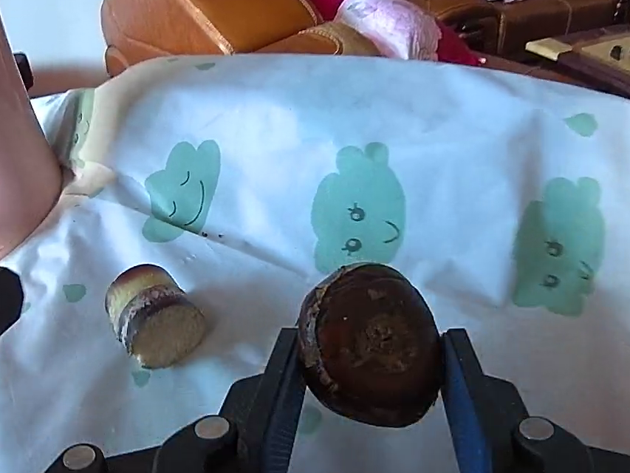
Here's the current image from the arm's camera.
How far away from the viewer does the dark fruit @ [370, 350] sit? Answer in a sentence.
The distance from the camera to the dark fruit @ [370, 350] is 4.1 inches.
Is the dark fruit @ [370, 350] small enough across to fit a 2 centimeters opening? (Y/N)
N
